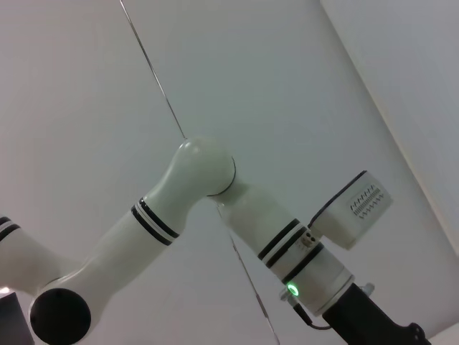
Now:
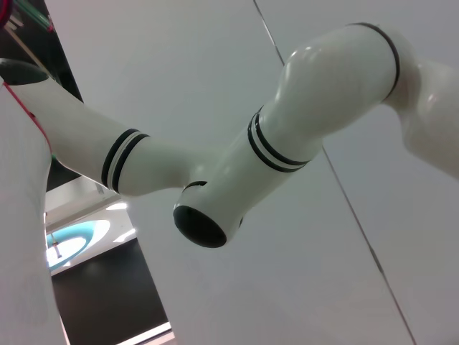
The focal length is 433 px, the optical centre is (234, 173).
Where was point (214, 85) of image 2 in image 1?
[106, 137]
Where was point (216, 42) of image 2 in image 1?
[109, 96]
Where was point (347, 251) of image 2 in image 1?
[237, 301]
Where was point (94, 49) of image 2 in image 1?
out of view
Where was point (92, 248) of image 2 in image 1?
out of view
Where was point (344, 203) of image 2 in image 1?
[234, 253]
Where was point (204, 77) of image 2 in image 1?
[95, 129]
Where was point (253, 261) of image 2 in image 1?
[144, 317]
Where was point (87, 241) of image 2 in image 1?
out of view
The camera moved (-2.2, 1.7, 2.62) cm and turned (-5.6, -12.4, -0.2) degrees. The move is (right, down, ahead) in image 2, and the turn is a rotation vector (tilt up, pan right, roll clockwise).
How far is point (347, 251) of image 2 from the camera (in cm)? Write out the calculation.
Match in image 1: (237, 301)
Lens distortion: small
With the camera's turn undone = (237, 301) rotated by (5.6, 12.4, 0.2) degrees = (331, 259)
Shift in x = 331 − 347 = -16 px
Pixels from centre = 331 − 234 = 97 px
Depth = (focal length × move right − pixels from centre × move ahead) ÷ shift = (433 × (-2.2) − 97 × 2.62) ÷ (-16) = (-952.6 − 254.14) ÷ (-16) = -1206.74 ÷ (-16) = 75.4 cm
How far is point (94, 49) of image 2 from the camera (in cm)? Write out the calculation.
Match in image 1: out of view, so can't triangulate
Depth ≈ 86.5 cm
